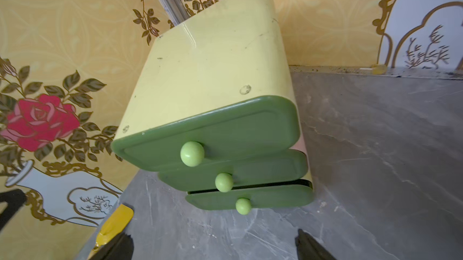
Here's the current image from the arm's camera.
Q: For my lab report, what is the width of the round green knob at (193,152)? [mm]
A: 23 millimeters
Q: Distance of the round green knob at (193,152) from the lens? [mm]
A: 175 millimeters
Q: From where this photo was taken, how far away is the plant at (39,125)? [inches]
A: 16.2 inches
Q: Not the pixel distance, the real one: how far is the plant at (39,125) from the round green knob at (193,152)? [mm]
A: 438 millimeters
